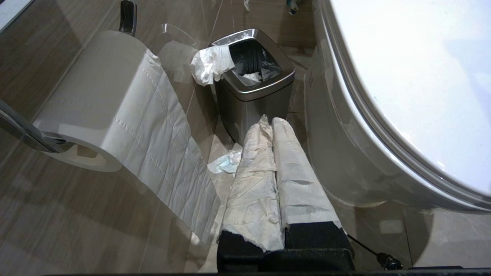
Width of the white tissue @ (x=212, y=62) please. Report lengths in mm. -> 104 millimeters
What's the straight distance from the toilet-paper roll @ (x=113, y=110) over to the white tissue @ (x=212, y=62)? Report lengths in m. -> 0.486 meters
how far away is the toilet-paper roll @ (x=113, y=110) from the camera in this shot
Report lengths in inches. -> 7.1 inches
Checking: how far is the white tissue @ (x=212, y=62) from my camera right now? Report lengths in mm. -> 633 millimeters
